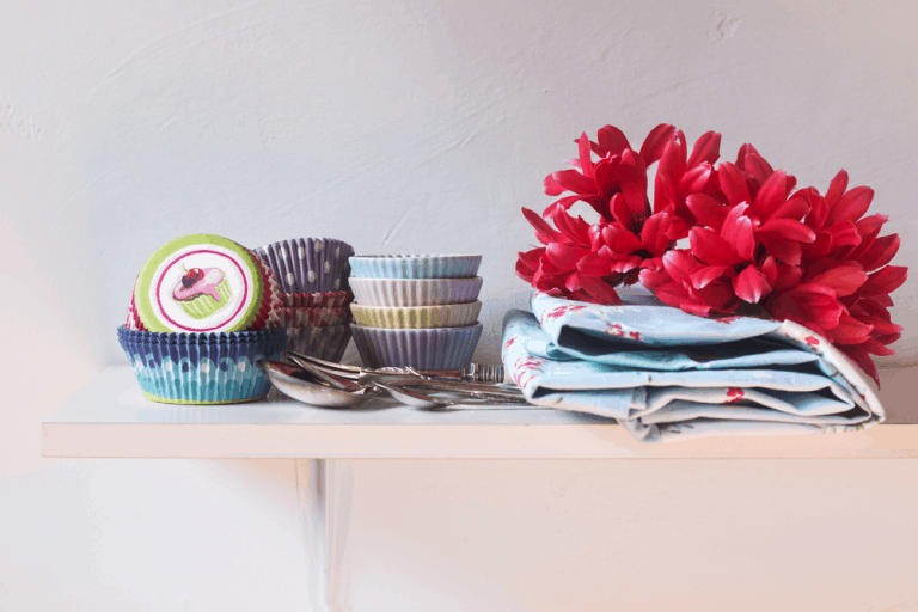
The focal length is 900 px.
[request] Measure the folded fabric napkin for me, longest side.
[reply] approximately 16.3 cm
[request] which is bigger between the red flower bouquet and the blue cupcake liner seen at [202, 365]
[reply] the red flower bouquet
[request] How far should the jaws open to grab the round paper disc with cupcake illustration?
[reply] approximately 6.4 cm
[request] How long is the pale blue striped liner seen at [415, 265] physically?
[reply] approximately 6.8 cm
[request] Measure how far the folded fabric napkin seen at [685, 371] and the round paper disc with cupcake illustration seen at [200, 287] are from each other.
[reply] approximately 23.7 cm
